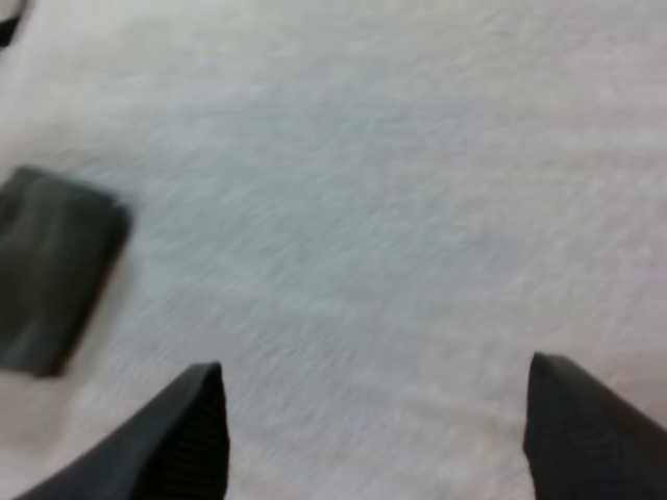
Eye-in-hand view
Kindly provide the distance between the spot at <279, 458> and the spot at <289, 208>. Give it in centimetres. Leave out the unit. 15.8
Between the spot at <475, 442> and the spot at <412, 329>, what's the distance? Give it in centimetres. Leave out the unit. 6.9
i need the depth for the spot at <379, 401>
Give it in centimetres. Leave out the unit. 33.6
